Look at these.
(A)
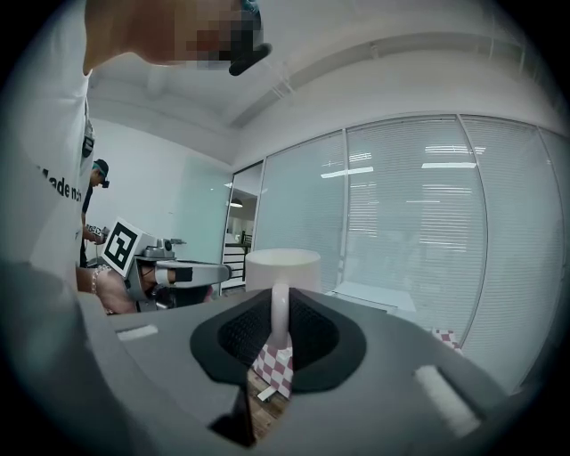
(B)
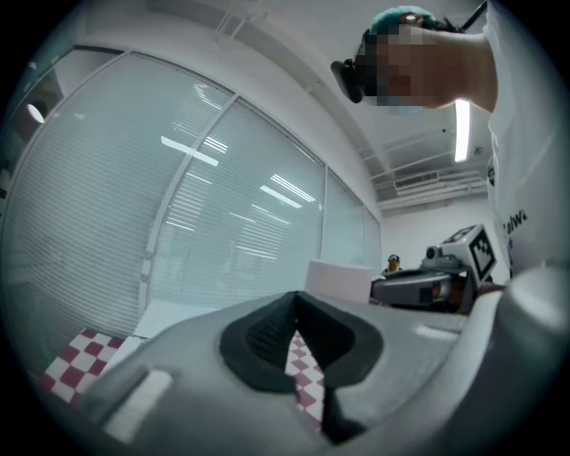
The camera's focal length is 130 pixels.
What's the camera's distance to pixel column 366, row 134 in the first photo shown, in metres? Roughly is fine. Approximately 1.2 m.
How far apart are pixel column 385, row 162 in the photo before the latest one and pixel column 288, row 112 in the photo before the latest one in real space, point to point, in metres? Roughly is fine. Estimated: 2.1 m.
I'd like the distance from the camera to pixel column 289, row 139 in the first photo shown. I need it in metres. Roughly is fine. 2.0 m, roughly.
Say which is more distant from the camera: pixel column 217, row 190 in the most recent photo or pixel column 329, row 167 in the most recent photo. pixel column 329, row 167 in the most recent photo
